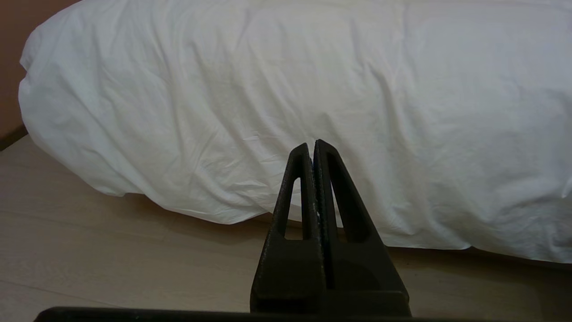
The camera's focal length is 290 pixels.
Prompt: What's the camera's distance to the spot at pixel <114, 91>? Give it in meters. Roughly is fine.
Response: Estimated at 0.57 meters.

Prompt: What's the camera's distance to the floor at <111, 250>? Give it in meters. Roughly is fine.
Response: Estimated at 0.84 meters.

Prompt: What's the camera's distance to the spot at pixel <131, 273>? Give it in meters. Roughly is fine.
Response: Estimated at 0.79 meters.

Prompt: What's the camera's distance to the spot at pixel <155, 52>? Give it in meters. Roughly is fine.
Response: Estimated at 0.55 meters.

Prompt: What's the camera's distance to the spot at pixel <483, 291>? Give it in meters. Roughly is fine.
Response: Estimated at 0.75 meters.

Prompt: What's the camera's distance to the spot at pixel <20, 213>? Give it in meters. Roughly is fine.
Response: Estimated at 0.94 meters.

